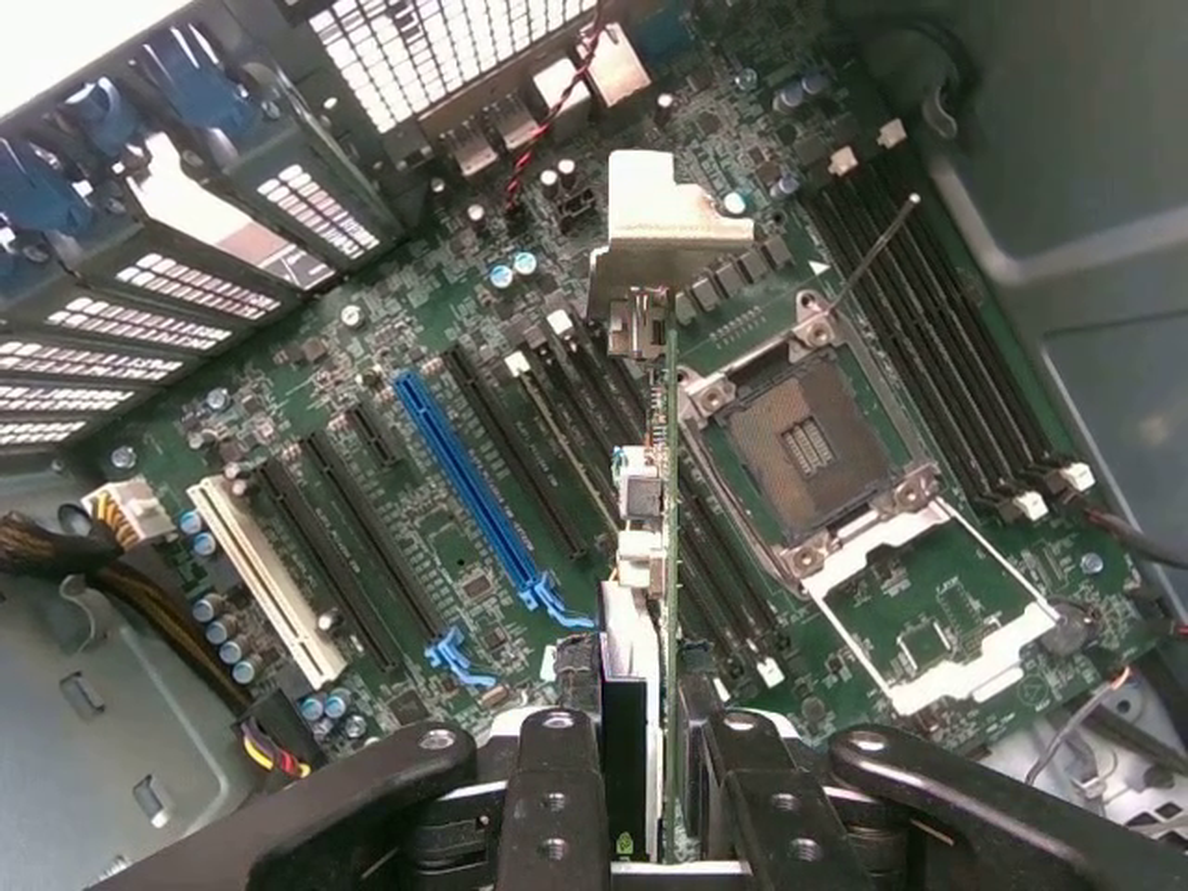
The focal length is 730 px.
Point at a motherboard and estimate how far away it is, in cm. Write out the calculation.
Location: (401, 453)
Endpoints: (308, 721), (985, 291)
Apparent size = √((985 − 308)² + (721 − 291)²) = 802 px
Physical size ≈ 30.4 cm
Depth = focal length × physical size ÷ apparent size = 730 × 30.4 ÷ 802 = 27.7 cm
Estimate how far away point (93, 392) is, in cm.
23.3
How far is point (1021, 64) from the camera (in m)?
0.21
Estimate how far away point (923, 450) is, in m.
0.28
